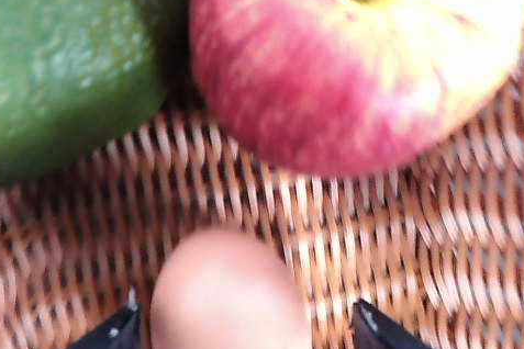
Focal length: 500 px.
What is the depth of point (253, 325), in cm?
12.2
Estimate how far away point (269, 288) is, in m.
0.126
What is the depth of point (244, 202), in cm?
15.8
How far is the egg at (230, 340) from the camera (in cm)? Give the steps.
Actual span ≈ 4.2 cm
Endpoints: (152, 340), (311, 340)
Apparent span = 311 - 152 = 159 px
Depth = focal length · actual span / apparent span = 500 · 4.2 / 159 = 13.2 cm
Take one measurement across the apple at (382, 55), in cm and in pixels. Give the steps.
Actual span ≈ 6.4 cm
Endpoints: (191, 55), (517, 55)
Apparent span = 517 - 191 = 326 px
